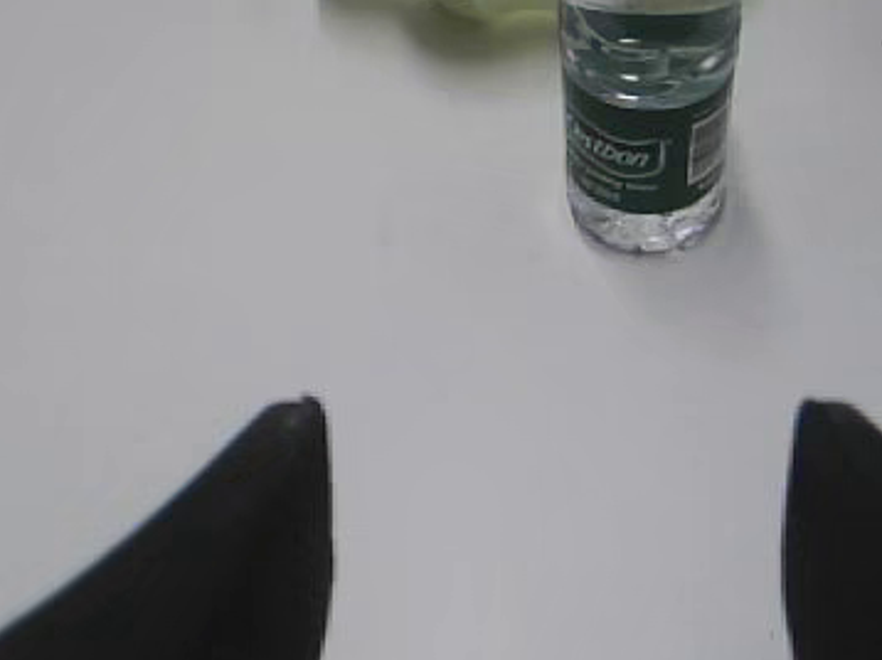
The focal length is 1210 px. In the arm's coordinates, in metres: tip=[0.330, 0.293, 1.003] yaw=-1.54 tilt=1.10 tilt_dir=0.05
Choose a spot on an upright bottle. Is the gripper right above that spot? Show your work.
Upright bottle: pixel (649, 23)
Spot straight below the gripper: below the image
Offset right in the image ≈ 0.029 m
Offset up in the image ≈ 0.216 m
Image right, in the arm's axes = (cos(yaw), sin(yaw)) = (cos(-1.54), sin(-1.54)) = (0.031, -1.000)
Image up, in the arm's axes = (-sin(yaw), cos(yaw)) = (1.000, 0.031)
Move = offset right · image right + offset up · image up = 0.029 · (0.031, -1.000) + 0.216 · (1.000, 0.031) = (0.217, -0.022) m
New position = tip + move = (0.330, 0.293) + (0.217, -0.022) = (0.547, 0.271) m
Length of the move = √(0.217² + (-0.022)²) = 0.218 m
Lined up (within 0.02 m)? 0.218 ≥ 0.02, so no
